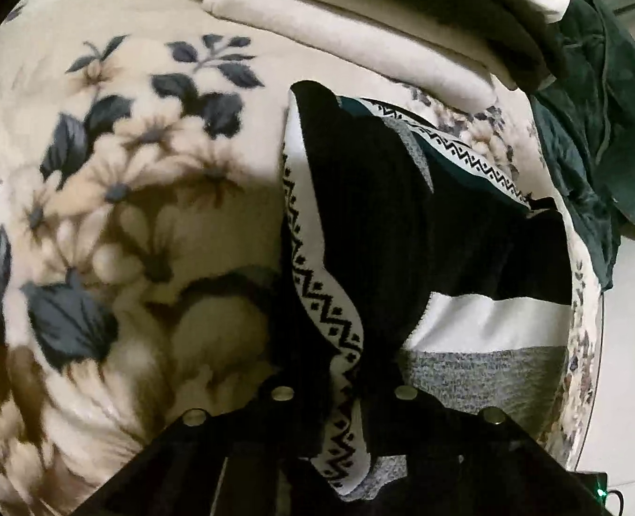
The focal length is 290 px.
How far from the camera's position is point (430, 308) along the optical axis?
126mm

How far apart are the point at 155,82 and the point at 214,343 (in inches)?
5.92

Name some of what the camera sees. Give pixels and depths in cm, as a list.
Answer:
- black sweater (385, 206): 12.5 cm
- flowered blanket (127, 178): 11.8 cm

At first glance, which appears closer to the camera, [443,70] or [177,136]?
[177,136]

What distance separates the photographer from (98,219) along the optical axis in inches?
4.29

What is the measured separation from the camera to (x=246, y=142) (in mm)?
147

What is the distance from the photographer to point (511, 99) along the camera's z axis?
0.325 m

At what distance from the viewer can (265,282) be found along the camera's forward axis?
138mm

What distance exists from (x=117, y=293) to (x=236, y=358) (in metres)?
0.065

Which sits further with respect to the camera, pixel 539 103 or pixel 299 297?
pixel 539 103

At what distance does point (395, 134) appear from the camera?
0.490 feet

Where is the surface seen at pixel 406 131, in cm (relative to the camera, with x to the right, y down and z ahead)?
(5.5, -8.0, 16.1)

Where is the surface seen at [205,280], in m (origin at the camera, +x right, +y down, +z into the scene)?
(-0.053, 0.010, 0.127)

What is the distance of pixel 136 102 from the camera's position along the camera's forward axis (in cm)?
12.0

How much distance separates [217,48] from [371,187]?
14.2 cm

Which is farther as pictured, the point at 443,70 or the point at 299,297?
the point at 443,70

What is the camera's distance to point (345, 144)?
0.132 metres
